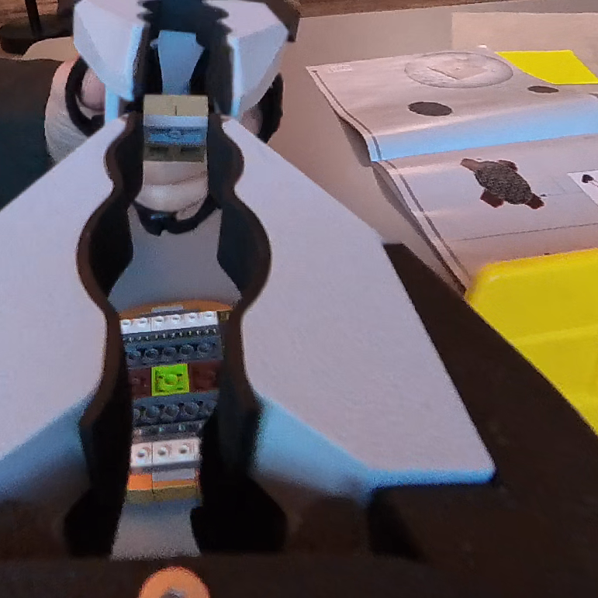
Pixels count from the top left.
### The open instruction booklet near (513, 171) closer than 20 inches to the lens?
Yes

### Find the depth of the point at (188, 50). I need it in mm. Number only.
239

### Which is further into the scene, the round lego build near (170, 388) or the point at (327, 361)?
round lego build near (170, 388)

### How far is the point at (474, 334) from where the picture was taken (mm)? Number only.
87

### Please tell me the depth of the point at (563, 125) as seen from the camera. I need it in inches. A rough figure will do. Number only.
18

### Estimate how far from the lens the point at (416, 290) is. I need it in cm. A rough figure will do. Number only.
9

